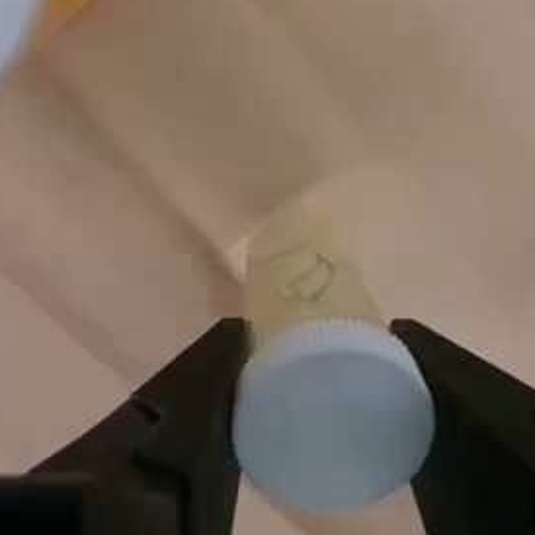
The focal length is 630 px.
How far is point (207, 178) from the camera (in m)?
0.15
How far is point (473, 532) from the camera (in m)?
0.07
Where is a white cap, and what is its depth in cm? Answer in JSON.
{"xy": [332, 432], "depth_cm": 8.3}
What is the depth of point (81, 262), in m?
0.15
